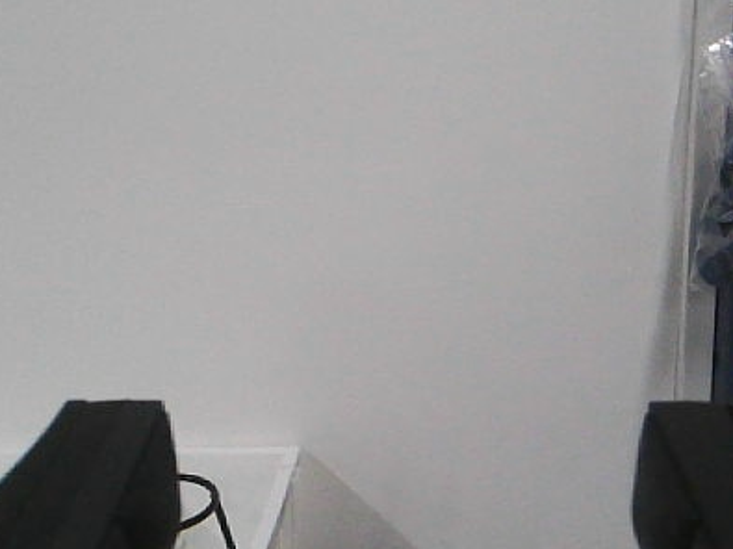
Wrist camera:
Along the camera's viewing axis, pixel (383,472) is 80.1 centimetres out.
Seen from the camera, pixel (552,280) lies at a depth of 74.6 centimetres.
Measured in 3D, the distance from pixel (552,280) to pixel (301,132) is 23.6 centimetres.
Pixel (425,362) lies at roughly 77.1 centimetres from the camera.
